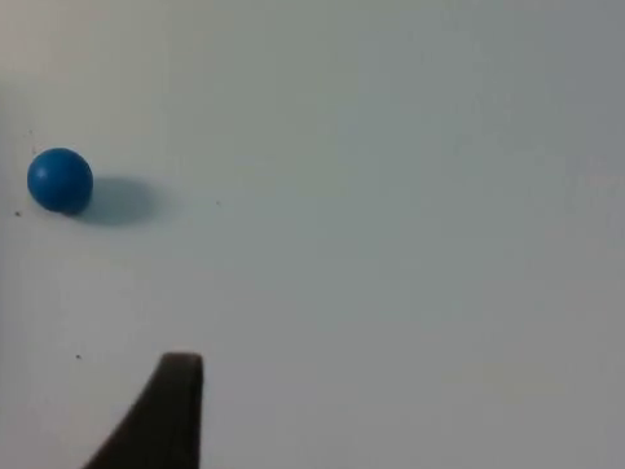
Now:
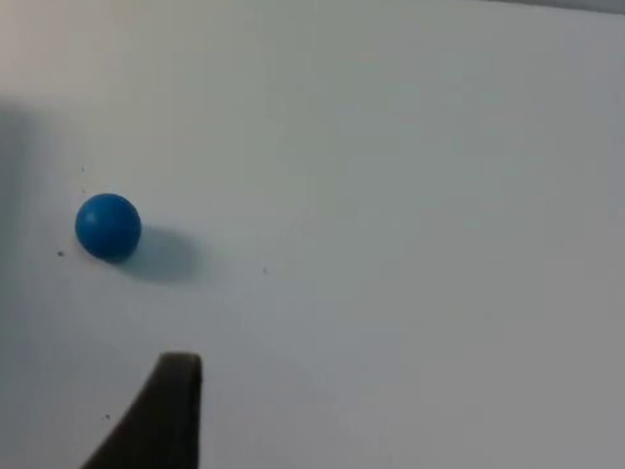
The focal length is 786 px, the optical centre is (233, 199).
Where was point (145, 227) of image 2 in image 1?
[97, 178]
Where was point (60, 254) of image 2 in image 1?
[16, 214]
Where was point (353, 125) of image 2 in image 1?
[295, 59]
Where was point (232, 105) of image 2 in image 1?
[173, 54]
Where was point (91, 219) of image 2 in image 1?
[42, 175]
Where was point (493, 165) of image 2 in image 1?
[434, 80]
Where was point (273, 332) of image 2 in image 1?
[232, 262]
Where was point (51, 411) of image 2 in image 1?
[22, 360]
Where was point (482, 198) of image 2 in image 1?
[425, 113]
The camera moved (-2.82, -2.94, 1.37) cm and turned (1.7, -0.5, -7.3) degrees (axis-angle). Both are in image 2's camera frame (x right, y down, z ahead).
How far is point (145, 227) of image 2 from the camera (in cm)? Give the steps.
In image 1: (97, 178)
Lens distortion: small
Corrected for the turn = (97, 178) rotated by (-1.7, 0.5, 7.3) degrees = (106, 185)
Shift in y = 185 − 227 = -42 px
Pixels from centre = 185 − 199 = -14 px
Depth = (focal length × move down − pixels from centre × move ahead) / shift = (786 × (-2.94) − (-14) × 1.37) / (-42) = (-2310.84 − (-19.18)) / (-42) = -2291.66 / (-42) = 54.6 cm
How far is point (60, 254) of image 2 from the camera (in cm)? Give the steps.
In image 1: (16, 214)
Lens distortion: small
Corrected for the turn = (16, 214) rotated by (-1.7, 0.5, 7.3) degrees = (22, 210)
Shift in y = 210 − 254 = -44 px
Pixels from centre = 210 − 199 = 11 px
Depth = (focal length × move down − pixels from centre × move ahead) / shift = (786 × (-2.94) − 11 × 1.37) / (-44) = (-2310.84 − 15.07) / (-44) = -2325.91 / (-44) = 52.9 cm
